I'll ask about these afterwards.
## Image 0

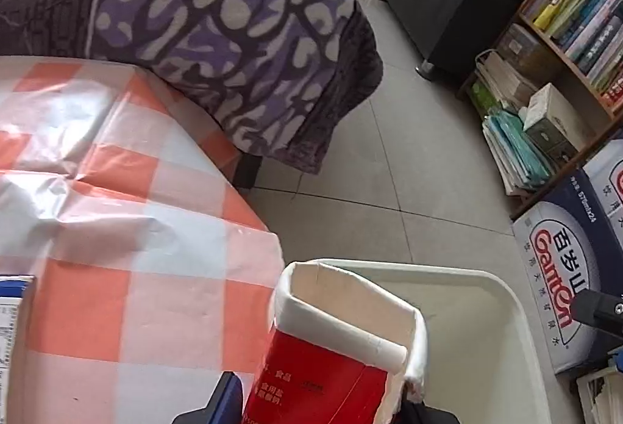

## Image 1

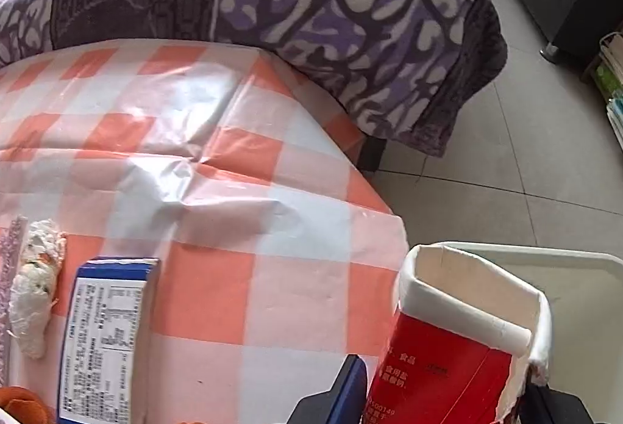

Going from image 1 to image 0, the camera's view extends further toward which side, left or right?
right
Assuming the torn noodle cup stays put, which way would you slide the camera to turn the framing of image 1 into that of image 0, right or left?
right
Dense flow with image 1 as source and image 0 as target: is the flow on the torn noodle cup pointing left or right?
left
